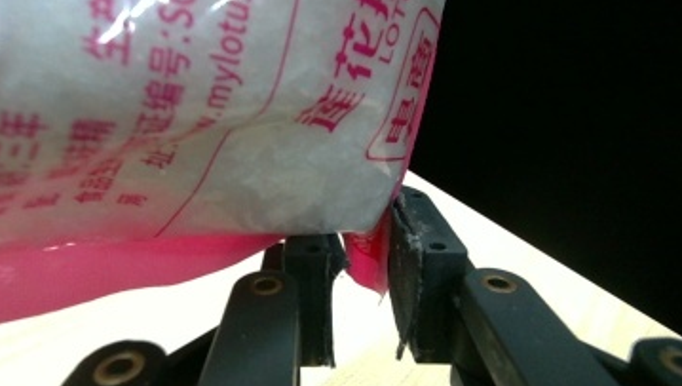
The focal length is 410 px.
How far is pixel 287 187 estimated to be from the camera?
2.89 inches

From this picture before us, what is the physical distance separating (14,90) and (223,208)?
3.5cm

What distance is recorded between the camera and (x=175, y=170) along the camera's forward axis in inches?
2.46

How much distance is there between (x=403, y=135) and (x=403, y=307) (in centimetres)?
3.5

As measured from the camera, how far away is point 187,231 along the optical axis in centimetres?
7.2

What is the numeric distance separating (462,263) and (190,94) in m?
0.06

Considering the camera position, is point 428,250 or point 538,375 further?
point 428,250

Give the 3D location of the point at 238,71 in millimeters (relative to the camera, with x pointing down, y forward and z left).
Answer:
(-16, 55, 14)

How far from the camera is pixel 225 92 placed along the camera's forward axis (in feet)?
0.18

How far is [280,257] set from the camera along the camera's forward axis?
8.3cm

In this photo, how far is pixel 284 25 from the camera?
0.06 m

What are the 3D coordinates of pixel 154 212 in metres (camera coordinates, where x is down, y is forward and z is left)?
(0.003, 0.066, 0.031)

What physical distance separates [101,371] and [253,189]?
35mm

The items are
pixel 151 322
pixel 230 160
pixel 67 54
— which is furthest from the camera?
pixel 151 322

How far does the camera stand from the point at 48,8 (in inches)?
1.69

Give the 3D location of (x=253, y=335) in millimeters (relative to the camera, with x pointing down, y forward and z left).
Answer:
(21, 59, 13)

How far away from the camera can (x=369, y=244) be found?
97 millimetres

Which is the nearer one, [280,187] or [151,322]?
[280,187]

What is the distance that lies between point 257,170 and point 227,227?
14 mm

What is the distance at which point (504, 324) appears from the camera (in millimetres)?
63

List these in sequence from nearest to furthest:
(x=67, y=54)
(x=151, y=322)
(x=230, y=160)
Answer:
1. (x=67, y=54)
2. (x=230, y=160)
3. (x=151, y=322)
